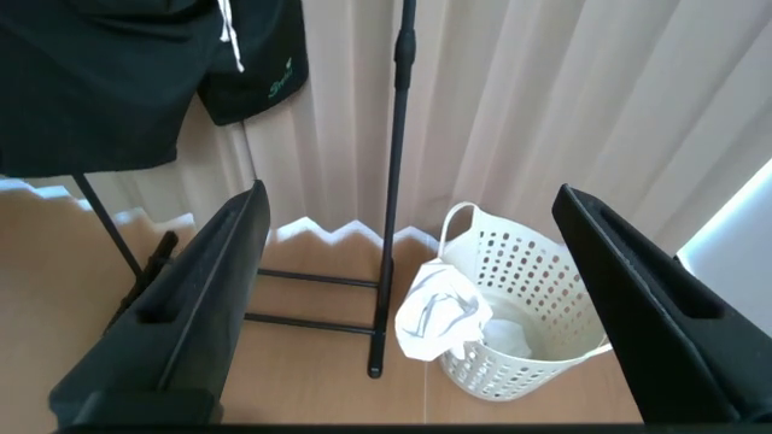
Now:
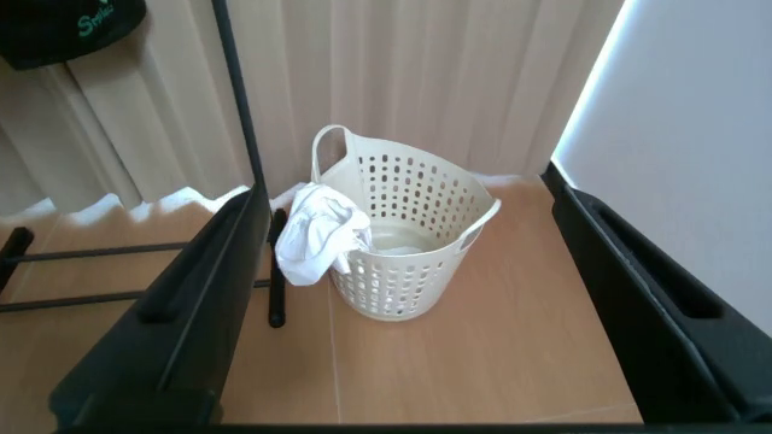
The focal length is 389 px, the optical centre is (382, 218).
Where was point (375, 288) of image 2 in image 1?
[481, 373]
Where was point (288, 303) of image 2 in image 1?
[387, 355]
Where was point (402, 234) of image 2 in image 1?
[505, 306]
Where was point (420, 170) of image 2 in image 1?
[540, 255]
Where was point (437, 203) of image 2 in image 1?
[550, 289]
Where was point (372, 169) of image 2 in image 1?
[490, 243]
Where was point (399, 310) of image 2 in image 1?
[497, 394]
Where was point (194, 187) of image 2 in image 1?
[313, 218]
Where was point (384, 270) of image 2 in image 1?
[496, 364]
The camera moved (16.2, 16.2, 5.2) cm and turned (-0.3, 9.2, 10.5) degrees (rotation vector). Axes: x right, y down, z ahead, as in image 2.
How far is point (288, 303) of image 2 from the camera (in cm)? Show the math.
In image 1: (387, 355)
Lens distortion: small
With the camera's turn undone = (387, 355) rotated by (0.3, -9.2, -10.5) degrees = (349, 356)
Parallax in x = 349 - 288 = 61 px
Pixels from centre = 349 - 382 = -33 px
Depth = (focal length · move right - pixels from centre · move ahead) / parallax = (389 · 16.2 - (-33) · 5.2) / 61 = (6301.8 - (-171.6)) / 61 = 6473.4 / 61 = 106.1 cm
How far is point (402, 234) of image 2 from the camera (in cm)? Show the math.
In image 1: (505, 306)
Lens distortion: small
With the camera's turn undone = (505, 306) rotated by (0.3, -9.2, -10.5) degrees = (452, 283)
Parallax in x = 452 - 402 = 50 px
Pixels from centre = 452 - 382 = 70 px
Depth = (focal length · move right - pixels from centre · move ahead) / parallax = (389 · 16.2 - 70 · 5.2) / 50 = (6301.8 - 364) / 50 = 5937.8 / 50 = 118.8 cm
